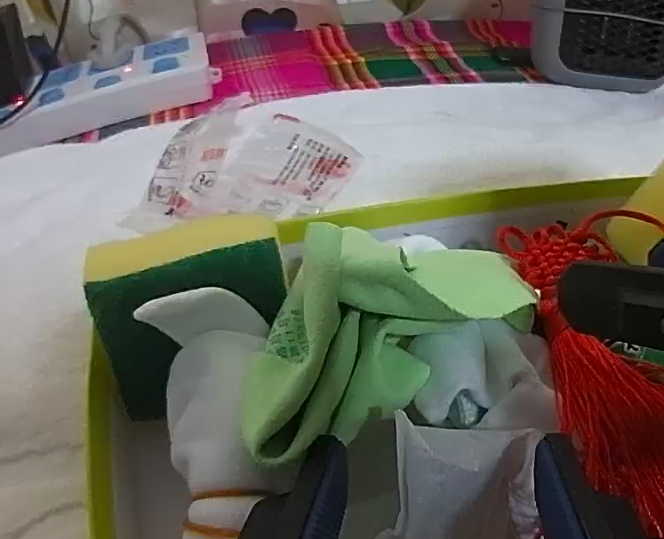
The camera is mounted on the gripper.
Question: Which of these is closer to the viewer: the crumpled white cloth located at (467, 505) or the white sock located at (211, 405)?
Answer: the crumpled white cloth

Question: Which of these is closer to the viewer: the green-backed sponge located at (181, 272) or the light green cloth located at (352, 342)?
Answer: the light green cloth

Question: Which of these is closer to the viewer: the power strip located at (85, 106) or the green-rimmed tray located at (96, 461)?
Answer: the green-rimmed tray

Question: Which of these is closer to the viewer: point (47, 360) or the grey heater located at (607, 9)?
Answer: point (47, 360)

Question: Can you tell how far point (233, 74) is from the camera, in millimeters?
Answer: 392mm

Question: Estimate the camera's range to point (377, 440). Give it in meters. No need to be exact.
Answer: 0.13m

